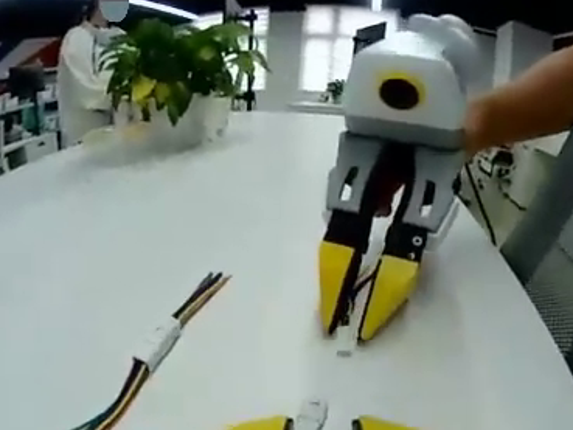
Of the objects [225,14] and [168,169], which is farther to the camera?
[225,14]

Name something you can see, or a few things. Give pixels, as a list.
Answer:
- white table (22, 300)

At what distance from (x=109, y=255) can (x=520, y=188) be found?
11.497 ft

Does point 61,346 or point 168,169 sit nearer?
point 61,346

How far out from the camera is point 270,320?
0.608ft

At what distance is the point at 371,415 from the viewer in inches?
4.78

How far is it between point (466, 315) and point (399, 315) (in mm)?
48

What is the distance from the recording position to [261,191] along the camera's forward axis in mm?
414

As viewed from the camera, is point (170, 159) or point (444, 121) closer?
point (444, 121)

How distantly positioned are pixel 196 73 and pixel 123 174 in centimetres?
27.0

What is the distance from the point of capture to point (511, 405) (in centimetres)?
11.3

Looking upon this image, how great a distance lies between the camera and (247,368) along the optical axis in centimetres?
15.0

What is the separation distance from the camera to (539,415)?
0.340 ft

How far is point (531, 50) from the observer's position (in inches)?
129.50

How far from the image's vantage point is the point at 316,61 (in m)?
4.777

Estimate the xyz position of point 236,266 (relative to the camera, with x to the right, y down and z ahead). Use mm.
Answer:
(-38, 38, 244)

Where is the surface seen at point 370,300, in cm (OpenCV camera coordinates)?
(4.3, 4.4, 16.2)

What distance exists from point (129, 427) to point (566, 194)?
1.190 ft
